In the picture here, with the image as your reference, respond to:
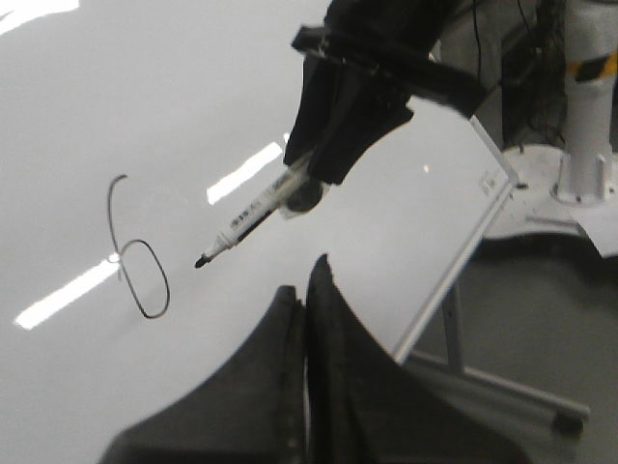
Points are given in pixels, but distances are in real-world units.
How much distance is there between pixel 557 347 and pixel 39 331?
4.492 ft

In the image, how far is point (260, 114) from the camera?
519 millimetres

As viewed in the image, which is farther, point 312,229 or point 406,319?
point 406,319

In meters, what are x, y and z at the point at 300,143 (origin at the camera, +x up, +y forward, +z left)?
(0.043, 0.302, 0.006)

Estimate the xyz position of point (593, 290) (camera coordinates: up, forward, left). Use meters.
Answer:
(-0.249, 1.488, -0.883)

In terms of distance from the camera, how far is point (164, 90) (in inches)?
18.18

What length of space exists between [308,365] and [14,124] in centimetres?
37.0

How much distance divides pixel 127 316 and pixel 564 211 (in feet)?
5.213

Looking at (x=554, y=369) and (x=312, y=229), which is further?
(x=554, y=369)

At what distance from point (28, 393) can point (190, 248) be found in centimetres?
16.0

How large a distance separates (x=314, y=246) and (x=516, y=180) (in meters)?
0.456

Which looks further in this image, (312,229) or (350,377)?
(312,229)

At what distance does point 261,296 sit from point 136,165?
164 millimetres

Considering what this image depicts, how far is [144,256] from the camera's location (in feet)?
1.318

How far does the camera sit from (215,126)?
48.2 centimetres

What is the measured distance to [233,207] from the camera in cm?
46.3

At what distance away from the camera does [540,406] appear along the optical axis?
120.0 cm

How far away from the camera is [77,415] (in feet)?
1.115

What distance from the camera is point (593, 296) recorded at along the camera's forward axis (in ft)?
4.821

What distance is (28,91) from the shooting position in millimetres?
389

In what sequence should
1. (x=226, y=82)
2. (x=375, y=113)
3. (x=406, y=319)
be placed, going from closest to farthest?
1. (x=375, y=113)
2. (x=226, y=82)
3. (x=406, y=319)

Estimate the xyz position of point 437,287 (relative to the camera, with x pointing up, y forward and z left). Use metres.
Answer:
(-0.096, 0.593, -0.160)

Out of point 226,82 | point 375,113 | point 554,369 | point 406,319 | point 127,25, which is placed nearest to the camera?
point 375,113
